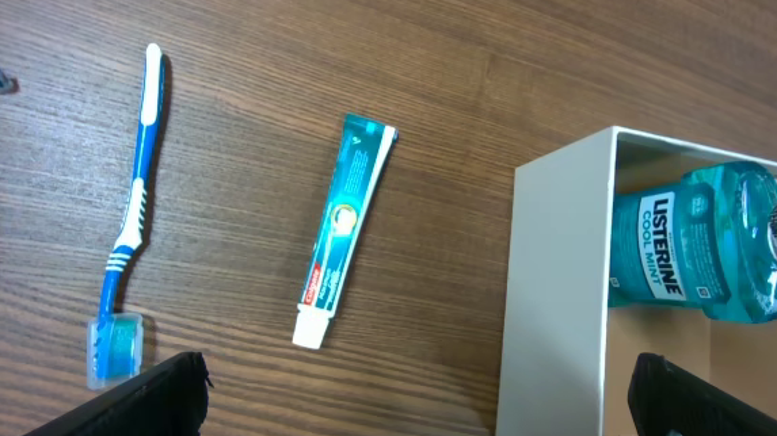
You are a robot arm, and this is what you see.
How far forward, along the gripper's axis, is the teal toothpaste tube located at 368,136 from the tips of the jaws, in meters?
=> Roughly 0.201 m.
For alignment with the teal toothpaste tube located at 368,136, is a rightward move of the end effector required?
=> No
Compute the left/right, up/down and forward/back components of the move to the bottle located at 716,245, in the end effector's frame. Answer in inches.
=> Go 5.3 in right, 1.0 in down and 4.0 in forward.
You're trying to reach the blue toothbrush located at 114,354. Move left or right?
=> From what I can see, left.
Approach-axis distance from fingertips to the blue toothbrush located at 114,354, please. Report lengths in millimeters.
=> 97 mm or so.
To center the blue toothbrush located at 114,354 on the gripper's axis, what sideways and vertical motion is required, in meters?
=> Go 0.155 m left and 0.087 m down.
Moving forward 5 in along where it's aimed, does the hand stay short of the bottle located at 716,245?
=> No
